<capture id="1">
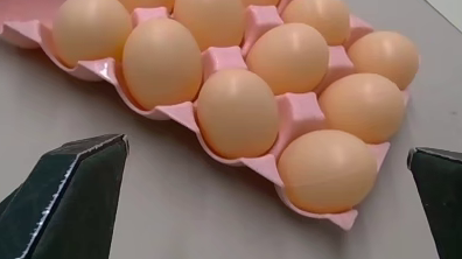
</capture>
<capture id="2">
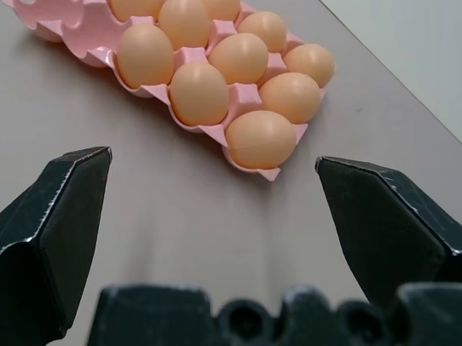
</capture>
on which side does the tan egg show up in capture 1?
right
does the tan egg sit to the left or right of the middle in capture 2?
left
